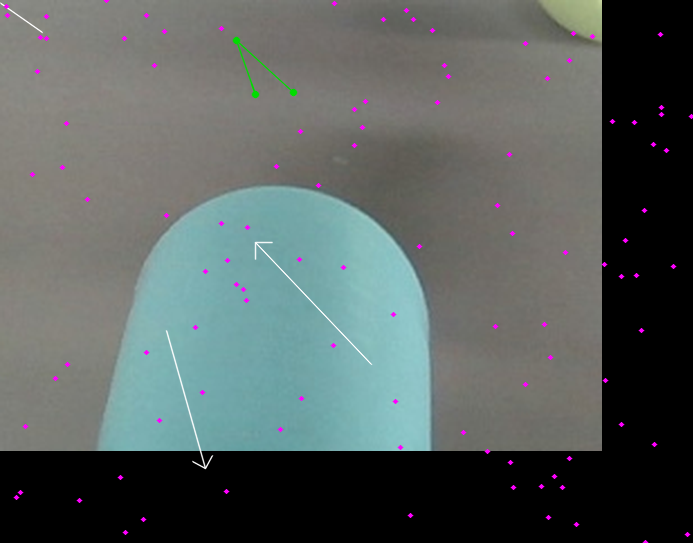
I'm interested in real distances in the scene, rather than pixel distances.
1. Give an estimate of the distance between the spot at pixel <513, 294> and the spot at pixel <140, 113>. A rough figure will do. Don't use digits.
Eighteen centimetres.
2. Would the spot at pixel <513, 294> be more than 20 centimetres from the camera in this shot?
Yes.
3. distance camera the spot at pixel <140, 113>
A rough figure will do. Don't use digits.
Thirty-six centimetres.
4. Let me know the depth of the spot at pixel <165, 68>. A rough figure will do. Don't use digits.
Thirty-six centimetres.
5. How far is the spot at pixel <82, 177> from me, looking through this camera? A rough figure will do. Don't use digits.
Thirty-eight centimetres.
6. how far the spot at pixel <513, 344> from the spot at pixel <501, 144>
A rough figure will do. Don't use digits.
Nine centimetres.
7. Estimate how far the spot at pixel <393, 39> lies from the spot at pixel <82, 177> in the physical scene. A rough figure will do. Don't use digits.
Fifteen centimetres.
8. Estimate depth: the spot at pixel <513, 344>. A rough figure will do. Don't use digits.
Thirty-eight centimetres.
